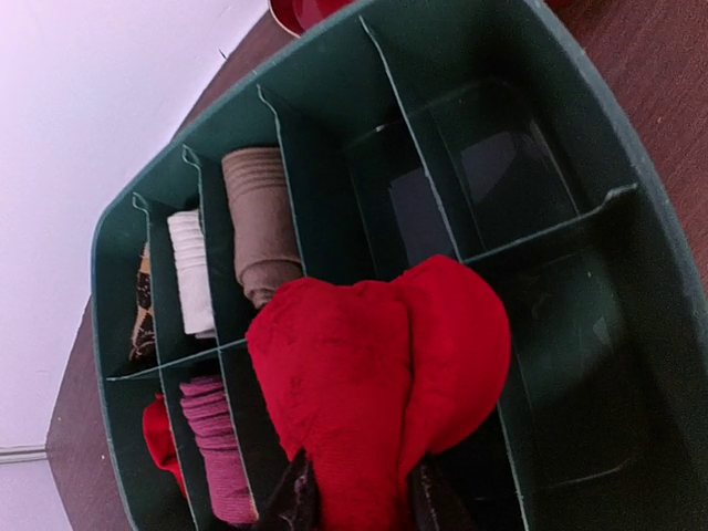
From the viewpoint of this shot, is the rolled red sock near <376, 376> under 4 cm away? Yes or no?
No

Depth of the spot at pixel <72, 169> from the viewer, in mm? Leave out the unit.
308

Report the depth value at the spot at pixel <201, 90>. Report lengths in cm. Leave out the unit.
35.0

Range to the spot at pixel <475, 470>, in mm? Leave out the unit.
162

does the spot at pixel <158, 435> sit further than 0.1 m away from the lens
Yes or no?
Yes

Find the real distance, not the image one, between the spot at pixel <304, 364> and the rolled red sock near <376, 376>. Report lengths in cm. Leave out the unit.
1.7

